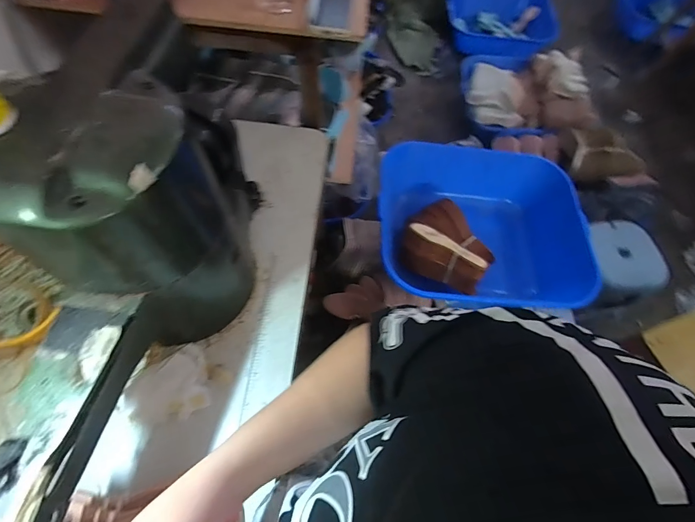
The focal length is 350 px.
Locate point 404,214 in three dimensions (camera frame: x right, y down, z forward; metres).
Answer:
(0.183, -0.150, 1.123)

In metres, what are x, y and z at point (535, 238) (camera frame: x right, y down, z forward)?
(0.603, -0.071, 1.115)

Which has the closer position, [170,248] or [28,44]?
[170,248]

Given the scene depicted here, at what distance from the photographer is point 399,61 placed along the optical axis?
1.881 meters

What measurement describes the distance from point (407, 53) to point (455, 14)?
0.320m

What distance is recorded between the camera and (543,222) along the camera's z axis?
1.102m

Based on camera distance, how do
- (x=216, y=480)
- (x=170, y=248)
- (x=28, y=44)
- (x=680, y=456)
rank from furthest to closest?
(x=28, y=44), (x=170, y=248), (x=216, y=480), (x=680, y=456)

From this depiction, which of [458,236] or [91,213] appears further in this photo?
[458,236]

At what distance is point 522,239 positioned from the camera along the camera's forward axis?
1123 mm

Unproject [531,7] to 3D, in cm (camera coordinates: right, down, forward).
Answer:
(98.3, -135.0, 185.4)

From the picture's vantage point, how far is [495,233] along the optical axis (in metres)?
1.186

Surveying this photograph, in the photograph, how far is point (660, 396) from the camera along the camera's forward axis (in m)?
0.156

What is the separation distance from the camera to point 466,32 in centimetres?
203.7

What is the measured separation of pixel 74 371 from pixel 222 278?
0.189m

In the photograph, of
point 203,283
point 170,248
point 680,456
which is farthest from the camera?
point 203,283

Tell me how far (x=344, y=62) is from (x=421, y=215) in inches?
22.62

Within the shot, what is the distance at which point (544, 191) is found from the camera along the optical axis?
1100mm

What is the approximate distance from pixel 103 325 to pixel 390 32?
200.9 cm

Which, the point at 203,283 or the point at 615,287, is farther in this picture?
the point at 615,287

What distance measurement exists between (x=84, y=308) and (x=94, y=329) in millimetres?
30

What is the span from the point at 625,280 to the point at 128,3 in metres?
1.562

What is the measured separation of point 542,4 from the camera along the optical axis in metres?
1.830

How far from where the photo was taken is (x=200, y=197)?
402mm
